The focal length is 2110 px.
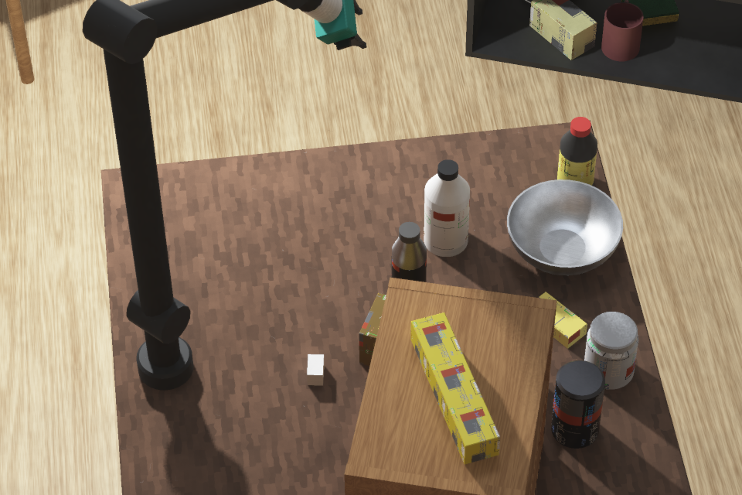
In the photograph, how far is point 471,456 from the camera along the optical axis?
8.239 feet

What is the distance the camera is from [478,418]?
8.256ft

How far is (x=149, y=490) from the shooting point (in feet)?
9.440

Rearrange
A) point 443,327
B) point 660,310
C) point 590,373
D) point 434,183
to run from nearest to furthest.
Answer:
point 443,327 → point 590,373 → point 434,183 → point 660,310

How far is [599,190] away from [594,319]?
0.279 meters

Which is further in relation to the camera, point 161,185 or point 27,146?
point 27,146

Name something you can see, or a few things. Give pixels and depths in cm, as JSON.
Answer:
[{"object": "jar", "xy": [613, 347], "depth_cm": 290.6}]

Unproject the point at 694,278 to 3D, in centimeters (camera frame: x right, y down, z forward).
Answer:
(62.5, 5.9, 408.2)

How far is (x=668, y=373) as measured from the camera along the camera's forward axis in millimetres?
3934

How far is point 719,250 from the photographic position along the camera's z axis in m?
4.127

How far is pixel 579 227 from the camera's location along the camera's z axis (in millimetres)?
3168

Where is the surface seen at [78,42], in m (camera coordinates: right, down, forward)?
(-0.625, -0.438, 4.514)

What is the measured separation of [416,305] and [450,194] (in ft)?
1.330

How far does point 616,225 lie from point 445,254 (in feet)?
0.839

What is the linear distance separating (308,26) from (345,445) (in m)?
1.784

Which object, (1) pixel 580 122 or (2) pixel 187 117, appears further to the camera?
(2) pixel 187 117

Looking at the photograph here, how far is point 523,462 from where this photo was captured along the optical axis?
2.522 metres

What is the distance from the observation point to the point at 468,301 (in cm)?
268.1
